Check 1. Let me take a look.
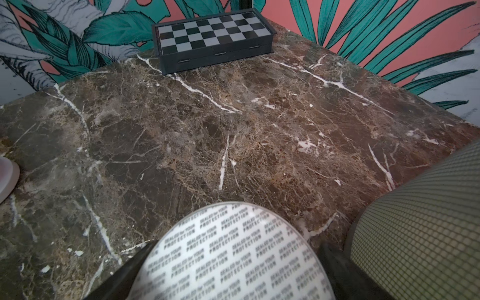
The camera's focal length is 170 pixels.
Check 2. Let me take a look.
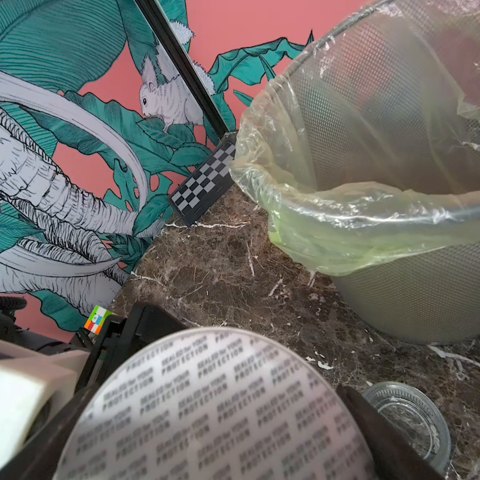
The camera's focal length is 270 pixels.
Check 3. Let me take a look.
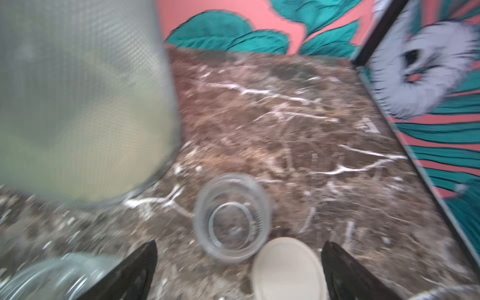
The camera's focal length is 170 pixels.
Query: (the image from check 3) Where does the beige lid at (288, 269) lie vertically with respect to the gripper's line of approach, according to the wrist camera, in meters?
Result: down by 0.102
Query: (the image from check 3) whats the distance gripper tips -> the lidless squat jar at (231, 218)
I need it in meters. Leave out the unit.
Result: 0.135
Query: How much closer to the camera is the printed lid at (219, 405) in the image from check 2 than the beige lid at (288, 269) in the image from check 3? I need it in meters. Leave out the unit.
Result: 0.114
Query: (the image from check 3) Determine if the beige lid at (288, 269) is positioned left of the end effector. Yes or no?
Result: no
